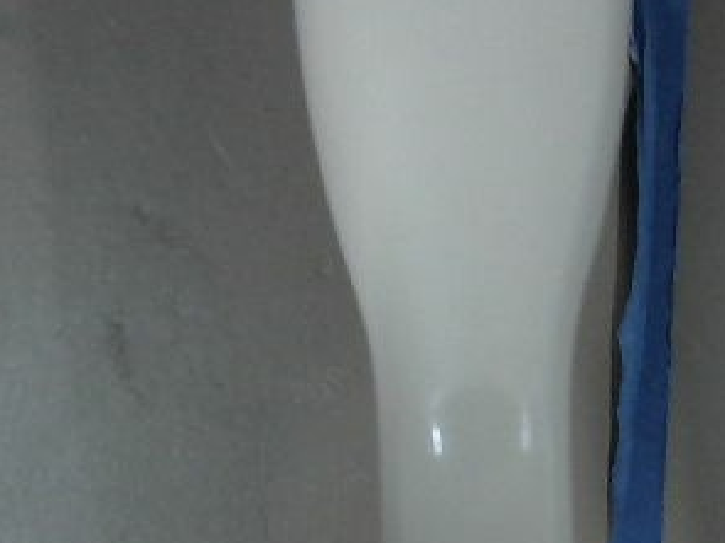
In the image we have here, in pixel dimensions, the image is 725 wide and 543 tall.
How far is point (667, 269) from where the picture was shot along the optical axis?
0.641ft

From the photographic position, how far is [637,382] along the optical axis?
20.0 cm

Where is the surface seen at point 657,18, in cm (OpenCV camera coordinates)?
(4.7, -4.0, 18.7)

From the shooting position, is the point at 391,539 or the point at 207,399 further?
the point at 207,399

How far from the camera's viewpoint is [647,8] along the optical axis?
18.7 centimetres

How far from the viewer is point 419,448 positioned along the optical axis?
134mm

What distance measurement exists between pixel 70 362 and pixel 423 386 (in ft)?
0.304

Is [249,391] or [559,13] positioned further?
[249,391]

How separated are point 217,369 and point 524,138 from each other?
9.1cm

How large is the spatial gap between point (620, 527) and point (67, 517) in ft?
0.337

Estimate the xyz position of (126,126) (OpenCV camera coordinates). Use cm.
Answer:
(-3.9, -2.4, 19.5)

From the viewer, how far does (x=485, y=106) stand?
5.13 inches

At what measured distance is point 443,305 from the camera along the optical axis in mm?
133

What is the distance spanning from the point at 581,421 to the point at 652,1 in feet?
0.235

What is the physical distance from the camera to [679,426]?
0.202m

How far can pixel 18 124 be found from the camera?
7.72 inches

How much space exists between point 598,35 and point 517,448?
0.158 ft

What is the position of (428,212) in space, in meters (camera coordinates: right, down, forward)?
(0.008, -0.007, 0.132)

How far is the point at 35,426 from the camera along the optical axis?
207 mm

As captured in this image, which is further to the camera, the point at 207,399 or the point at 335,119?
the point at 207,399
